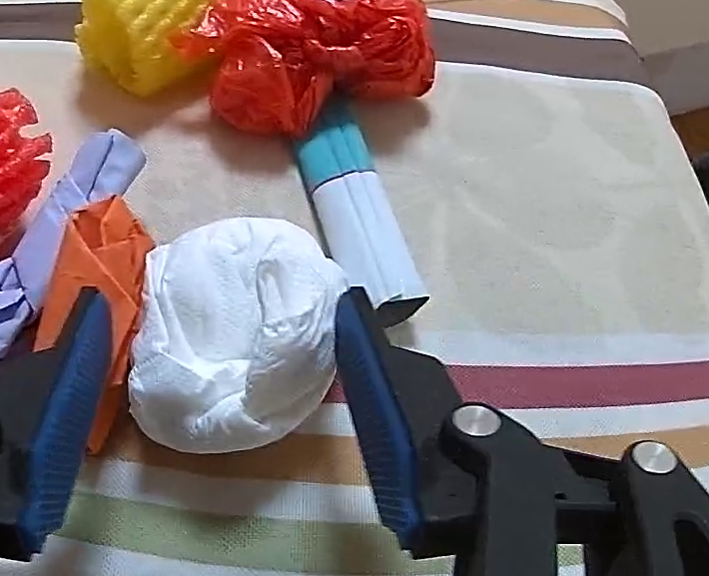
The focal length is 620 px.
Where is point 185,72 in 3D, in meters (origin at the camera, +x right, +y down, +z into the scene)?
(-0.054, -0.070, 0.186)

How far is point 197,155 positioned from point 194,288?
3.08 inches

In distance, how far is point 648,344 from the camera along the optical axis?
0.167m

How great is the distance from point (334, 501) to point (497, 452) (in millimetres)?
63

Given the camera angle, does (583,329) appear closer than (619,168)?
Yes

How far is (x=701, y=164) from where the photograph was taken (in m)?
0.314

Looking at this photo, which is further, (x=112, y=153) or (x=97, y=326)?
(x=112, y=153)

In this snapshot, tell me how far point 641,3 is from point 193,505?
94.5cm

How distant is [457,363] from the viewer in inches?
6.16

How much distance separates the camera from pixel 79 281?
0.120m

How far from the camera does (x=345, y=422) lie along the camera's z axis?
0.143m

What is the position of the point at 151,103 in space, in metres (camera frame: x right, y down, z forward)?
(-0.068, -0.061, 0.191)

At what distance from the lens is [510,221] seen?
0.184 meters

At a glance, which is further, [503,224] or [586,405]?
[503,224]

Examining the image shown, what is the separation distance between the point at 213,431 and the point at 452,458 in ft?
0.164

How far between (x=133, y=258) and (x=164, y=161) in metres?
0.065

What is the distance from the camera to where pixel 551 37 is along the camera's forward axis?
0.242m

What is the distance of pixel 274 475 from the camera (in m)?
0.134

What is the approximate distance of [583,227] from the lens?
18.7cm

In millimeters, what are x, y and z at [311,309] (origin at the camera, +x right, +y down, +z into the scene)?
(-8, 4, 117)

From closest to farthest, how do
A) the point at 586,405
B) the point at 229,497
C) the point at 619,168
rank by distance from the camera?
the point at 229,497, the point at 586,405, the point at 619,168

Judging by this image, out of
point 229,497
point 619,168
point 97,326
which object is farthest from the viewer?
point 619,168

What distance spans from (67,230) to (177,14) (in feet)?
0.292
